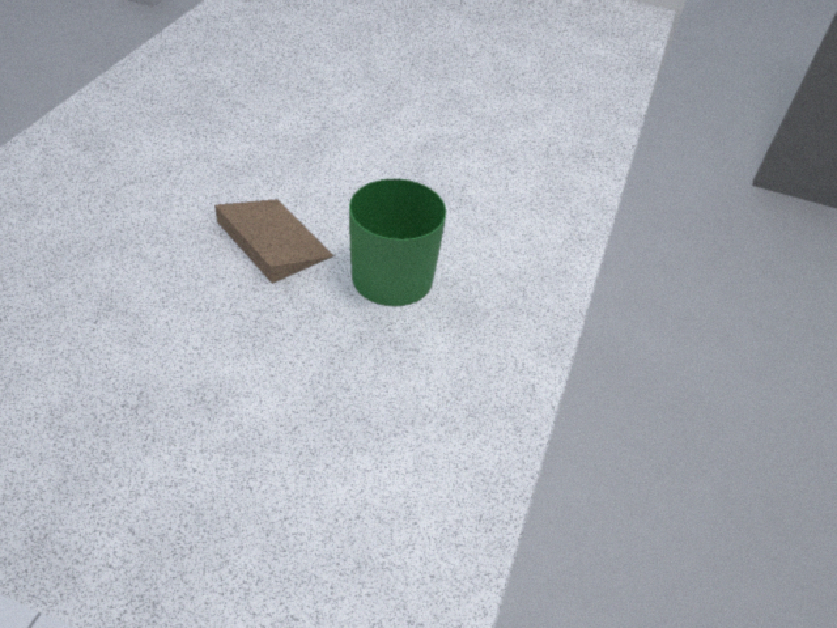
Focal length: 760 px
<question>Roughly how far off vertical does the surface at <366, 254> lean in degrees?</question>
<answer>2</answer>
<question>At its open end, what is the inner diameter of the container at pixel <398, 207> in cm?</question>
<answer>10</answer>
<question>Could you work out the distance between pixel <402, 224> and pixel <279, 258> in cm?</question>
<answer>14</answer>
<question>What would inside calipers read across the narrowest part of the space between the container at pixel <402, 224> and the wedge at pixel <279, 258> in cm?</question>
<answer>3</answer>
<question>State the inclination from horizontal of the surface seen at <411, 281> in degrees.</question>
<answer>87</answer>
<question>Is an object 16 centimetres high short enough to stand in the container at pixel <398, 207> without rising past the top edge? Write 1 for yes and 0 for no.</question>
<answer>0</answer>
